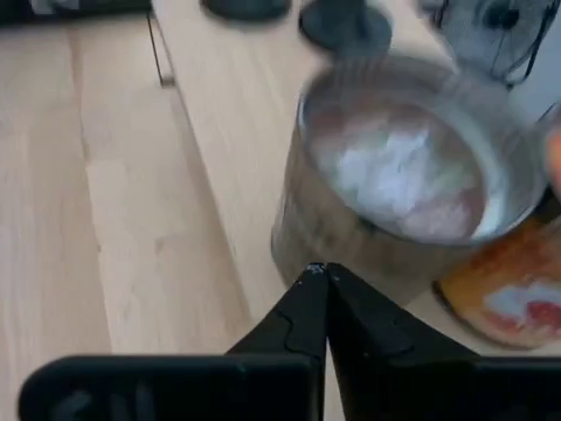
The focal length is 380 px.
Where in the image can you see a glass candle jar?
(401,176)

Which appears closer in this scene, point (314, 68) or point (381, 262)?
point (381, 262)

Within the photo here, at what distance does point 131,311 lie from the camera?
12.01 inches

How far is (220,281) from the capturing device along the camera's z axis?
325mm

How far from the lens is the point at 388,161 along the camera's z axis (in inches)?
5.42

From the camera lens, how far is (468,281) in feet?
0.513

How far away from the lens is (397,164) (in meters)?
0.137

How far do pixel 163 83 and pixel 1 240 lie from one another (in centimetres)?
22.6

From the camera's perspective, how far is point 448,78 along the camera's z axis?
14.1 centimetres

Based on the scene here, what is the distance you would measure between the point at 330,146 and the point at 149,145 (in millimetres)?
295

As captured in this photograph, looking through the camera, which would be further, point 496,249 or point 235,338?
point 235,338

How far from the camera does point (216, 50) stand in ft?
0.824

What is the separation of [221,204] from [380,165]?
0.295ft

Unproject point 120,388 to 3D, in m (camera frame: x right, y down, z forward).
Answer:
(-0.015, 0.017, 0.036)

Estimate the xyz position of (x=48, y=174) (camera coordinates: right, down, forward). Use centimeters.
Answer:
(-21.9, -3.4, 35.8)

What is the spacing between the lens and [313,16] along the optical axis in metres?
0.264

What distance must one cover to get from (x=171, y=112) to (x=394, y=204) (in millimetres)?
338

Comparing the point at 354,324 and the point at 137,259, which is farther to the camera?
the point at 137,259
